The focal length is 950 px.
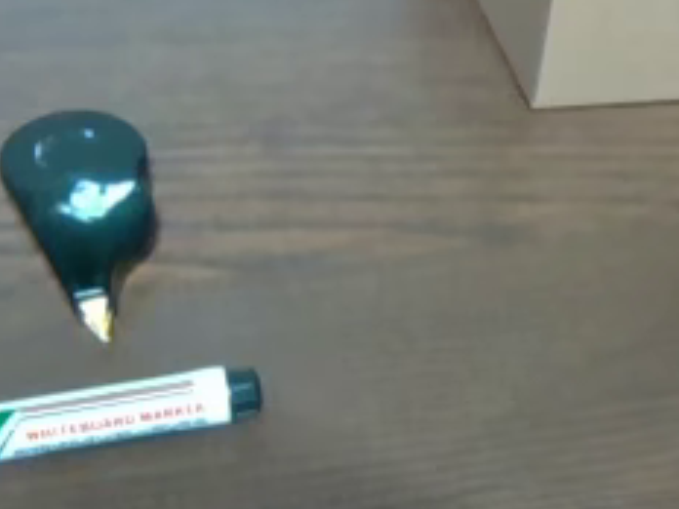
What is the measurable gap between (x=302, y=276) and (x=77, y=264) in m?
0.068

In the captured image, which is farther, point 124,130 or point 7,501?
point 124,130

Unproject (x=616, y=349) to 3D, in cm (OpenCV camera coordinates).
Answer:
(8.9, 3.1, 29.7)

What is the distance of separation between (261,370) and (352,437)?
0.037 metres

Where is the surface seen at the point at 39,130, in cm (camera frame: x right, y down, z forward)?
(-9.7, -4.1, 34.6)

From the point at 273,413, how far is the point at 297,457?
0.017 m

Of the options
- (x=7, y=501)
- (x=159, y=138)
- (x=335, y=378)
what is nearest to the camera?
(x=7, y=501)

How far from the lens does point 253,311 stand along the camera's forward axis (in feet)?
1.022

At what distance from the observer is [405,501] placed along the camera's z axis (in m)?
0.259

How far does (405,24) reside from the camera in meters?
0.440

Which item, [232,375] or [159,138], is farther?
[159,138]

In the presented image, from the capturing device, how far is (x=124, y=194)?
0.324 meters

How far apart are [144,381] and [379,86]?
18.0cm

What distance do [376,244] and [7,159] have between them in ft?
0.399

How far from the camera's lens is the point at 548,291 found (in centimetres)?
31.6

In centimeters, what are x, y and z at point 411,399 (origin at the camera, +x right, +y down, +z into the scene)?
(2.2, 4.3, 28.5)

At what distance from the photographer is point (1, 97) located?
1.291 feet

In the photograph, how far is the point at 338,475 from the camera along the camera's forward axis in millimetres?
267

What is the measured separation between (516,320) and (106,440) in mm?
127

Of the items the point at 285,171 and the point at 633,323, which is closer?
the point at 633,323

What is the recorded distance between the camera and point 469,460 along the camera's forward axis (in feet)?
0.880

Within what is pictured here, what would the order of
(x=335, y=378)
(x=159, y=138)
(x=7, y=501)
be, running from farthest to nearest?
(x=159, y=138) > (x=335, y=378) > (x=7, y=501)

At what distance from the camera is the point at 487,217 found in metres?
0.344
